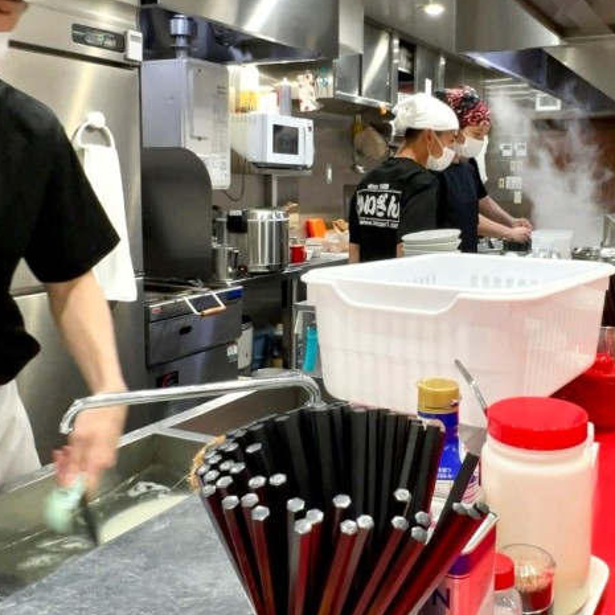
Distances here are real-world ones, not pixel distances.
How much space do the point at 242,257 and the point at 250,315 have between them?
19.7 inches

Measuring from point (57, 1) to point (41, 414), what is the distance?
1601 millimetres

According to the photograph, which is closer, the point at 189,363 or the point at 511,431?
the point at 511,431

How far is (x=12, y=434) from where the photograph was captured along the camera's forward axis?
160 cm

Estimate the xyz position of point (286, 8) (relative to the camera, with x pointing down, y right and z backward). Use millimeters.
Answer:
(-1777, -106, -3973)

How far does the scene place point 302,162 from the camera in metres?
4.44

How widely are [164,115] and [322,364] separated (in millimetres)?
2698

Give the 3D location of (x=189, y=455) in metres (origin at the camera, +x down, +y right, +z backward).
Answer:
(0.29, -0.22, -1.44)

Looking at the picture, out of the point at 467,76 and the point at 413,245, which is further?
the point at 467,76

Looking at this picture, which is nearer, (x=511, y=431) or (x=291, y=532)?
(x=291, y=532)

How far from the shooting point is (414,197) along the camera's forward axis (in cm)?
333

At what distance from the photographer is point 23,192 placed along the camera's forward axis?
1.49 metres

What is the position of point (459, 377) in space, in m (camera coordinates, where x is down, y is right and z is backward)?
(0.11, 0.24, -1.05)

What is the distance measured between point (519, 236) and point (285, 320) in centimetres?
183

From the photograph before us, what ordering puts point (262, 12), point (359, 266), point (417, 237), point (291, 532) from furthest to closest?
point (262, 12), point (417, 237), point (359, 266), point (291, 532)

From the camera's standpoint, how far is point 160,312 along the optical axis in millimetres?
3298

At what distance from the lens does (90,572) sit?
75 centimetres

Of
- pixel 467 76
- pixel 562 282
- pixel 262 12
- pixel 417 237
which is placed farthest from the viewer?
pixel 467 76

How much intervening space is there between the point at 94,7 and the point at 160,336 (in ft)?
4.77

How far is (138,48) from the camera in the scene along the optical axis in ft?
10.3

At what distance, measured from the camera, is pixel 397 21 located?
219 inches

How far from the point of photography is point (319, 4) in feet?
13.8

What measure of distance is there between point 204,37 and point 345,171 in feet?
6.72
